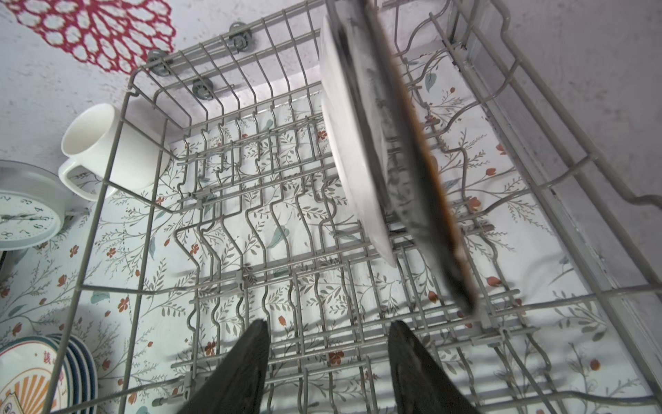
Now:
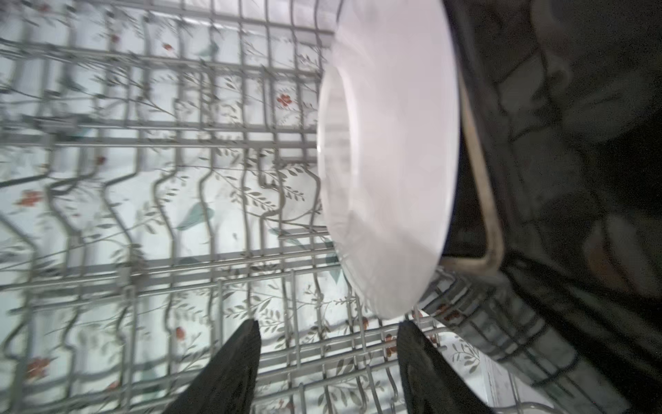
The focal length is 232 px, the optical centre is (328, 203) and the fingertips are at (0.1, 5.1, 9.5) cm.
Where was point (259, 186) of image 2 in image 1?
[316, 202]
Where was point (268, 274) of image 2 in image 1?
[330, 265]
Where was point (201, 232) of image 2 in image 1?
[282, 246]
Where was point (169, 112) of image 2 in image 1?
[254, 169]
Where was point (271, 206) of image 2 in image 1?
[326, 215]
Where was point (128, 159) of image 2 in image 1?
[236, 204]
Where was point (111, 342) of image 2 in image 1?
[236, 320]
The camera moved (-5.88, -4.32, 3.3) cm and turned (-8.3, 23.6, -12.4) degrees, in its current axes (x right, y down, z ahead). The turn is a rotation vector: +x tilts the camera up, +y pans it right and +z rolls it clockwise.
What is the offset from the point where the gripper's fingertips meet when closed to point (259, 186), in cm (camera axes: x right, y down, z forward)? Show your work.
Match in image 1: (316, 202)
Lens distortion: small
With the camera's turn undone = (316, 202) rotated by (8.3, -23.6, 12.4) degrees = (216, 152)
Parallax in x = 216 - 259 = -43 px
Pixels from centre = 216 - 328 = -112 px
Depth = (focal length × move right - pixels from centre × move ahead) / parallax = (232 × (-5.88) - (-112) × 3.3) / (-43) = (-1364.16 - (-369.6)) / (-43) = -994.56 / (-43) = 23.1 cm
Right of the camera ≈ -6.8 cm
Down from the camera ≈ -1.5 cm
Offset = (right, down, depth) - fingertips = (-6.8, -1.5, 23.1) - (0.1, 5.1, 9.5) = (-6.9, -6.6, 13.6) cm
If I closed now, would that point be between the fingertips? no
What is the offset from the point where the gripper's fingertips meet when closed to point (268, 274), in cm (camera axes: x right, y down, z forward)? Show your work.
Match in image 1: (330, 265)
Lens distortion: small
With the camera's turn undone = (330, 265) rotated by (8.3, -23.6, 12.4) degrees = (220, 222)
Parallax in y = 222 - 274 = -52 px
Pixels from centre = 222 - 203 = 19 px
Depth = (focal length × move down - pixels from centre × move ahead) / parallax = (232 × (-4.32) - 19 × 3.3) / (-52) = (-1002.24 - 62.7) / (-52) = -1064.94 / (-52) = 20.5 cm
Right of the camera ≈ -5.2 cm
Down from the camera ≈ 5.8 cm
Offset = (right, down, depth) - fingertips = (-5.2, 5.8, 20.5) - (0.1, 5.1, 9.5) = (-5.3, 0.7, 11.0) cm
If I closed now, would that point be between the fingertips? no
